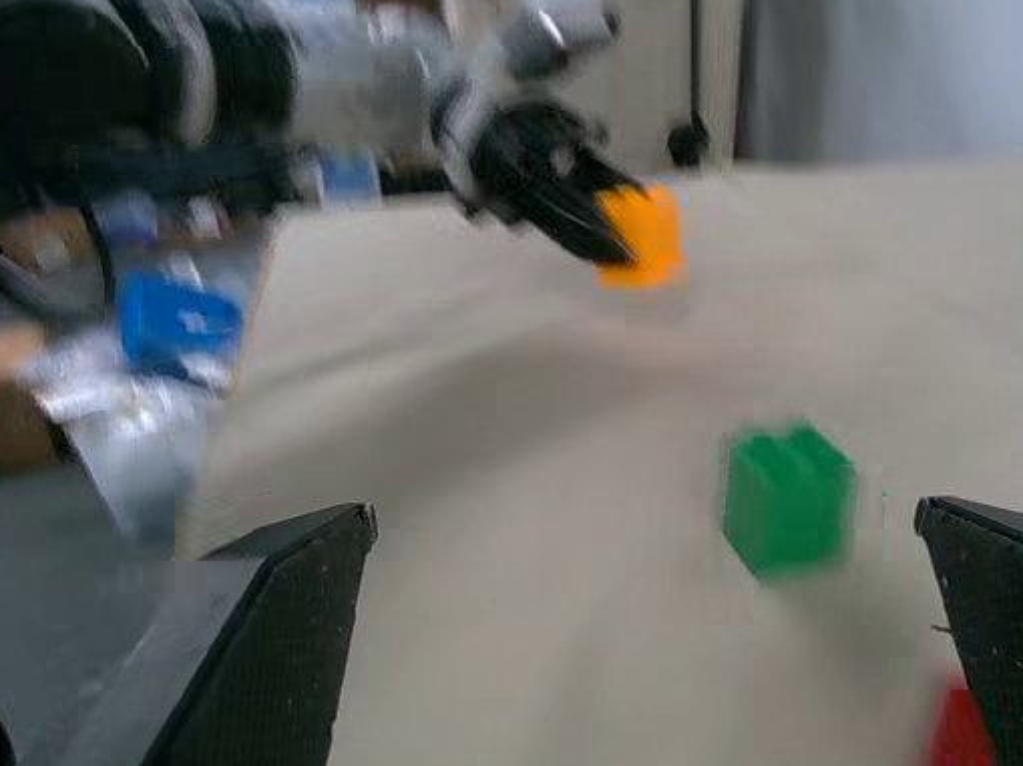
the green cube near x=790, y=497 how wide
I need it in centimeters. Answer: 4.5cm
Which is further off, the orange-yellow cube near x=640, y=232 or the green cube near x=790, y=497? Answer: the orange-yellow cube
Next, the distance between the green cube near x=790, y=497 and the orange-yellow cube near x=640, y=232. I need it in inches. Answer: 7.9in
